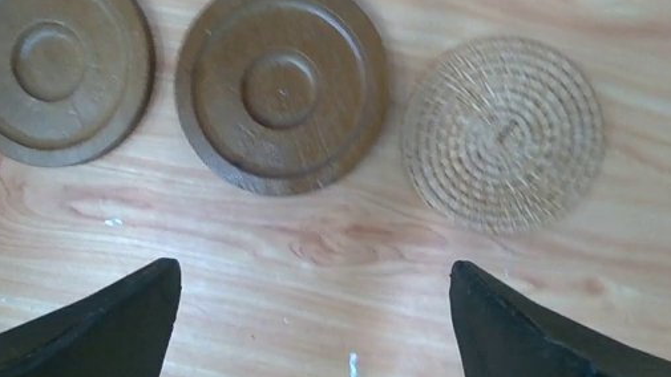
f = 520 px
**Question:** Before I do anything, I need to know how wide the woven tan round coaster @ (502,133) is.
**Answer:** Approx. 10.1 cm

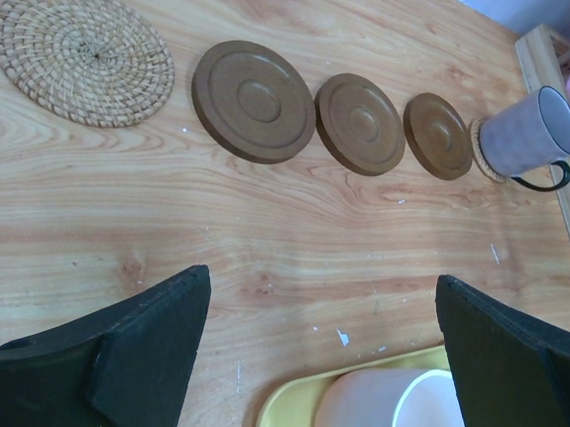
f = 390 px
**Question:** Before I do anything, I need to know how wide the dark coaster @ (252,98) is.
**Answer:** Approx. 10.8 cm

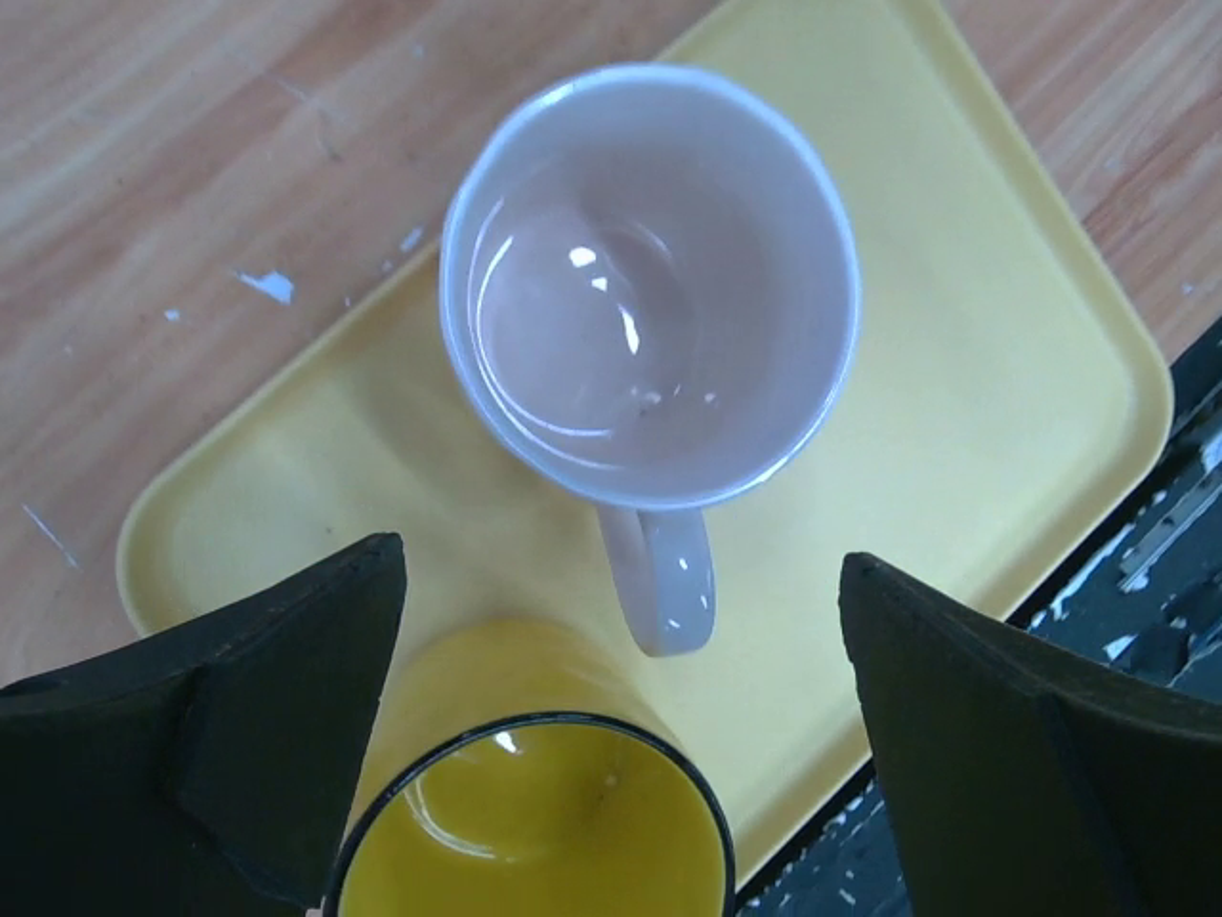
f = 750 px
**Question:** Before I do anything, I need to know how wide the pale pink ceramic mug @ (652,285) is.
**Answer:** Approx. 8.3 cm

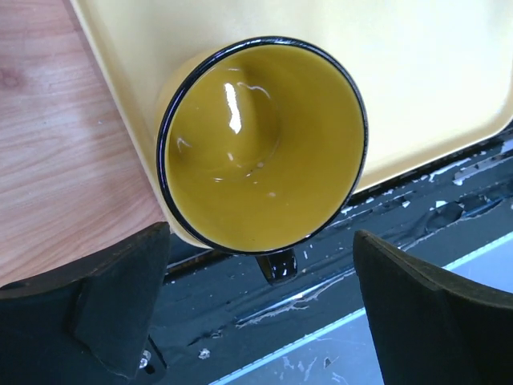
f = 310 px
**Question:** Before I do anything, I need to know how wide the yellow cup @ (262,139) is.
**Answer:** Approx. 8.5 cm

